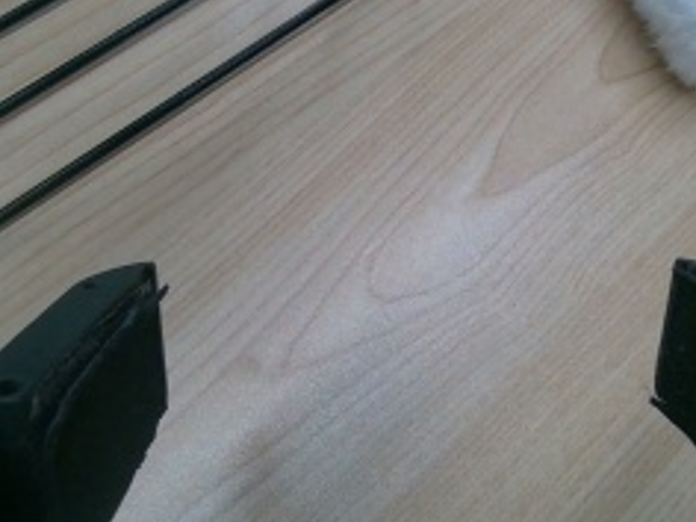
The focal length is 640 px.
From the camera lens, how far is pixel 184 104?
0.187 meters

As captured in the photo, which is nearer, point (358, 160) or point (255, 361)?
point (255, 361)

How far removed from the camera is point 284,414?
150mm

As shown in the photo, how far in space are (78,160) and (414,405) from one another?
0.112 metres

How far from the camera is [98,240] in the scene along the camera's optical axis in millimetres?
169

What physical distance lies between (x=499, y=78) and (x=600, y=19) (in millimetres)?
41

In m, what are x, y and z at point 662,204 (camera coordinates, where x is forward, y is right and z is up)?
(0.173, 0.085, 0.015)

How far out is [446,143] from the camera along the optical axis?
18.2 cm

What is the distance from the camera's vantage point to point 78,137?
7.18 inches

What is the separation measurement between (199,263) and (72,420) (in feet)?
0.311

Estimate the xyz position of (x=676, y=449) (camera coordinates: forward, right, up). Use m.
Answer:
(0.146, 0.075, -0.043)

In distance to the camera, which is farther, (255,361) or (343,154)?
(343,154)

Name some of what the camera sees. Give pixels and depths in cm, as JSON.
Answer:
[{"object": "rack", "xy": [13, 54], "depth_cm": 19.5}]

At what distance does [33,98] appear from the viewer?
0.188 m

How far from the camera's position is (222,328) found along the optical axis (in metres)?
0.158

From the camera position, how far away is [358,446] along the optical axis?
14.7cm

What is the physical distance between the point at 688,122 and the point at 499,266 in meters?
0.075

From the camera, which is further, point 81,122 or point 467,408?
point 81,122
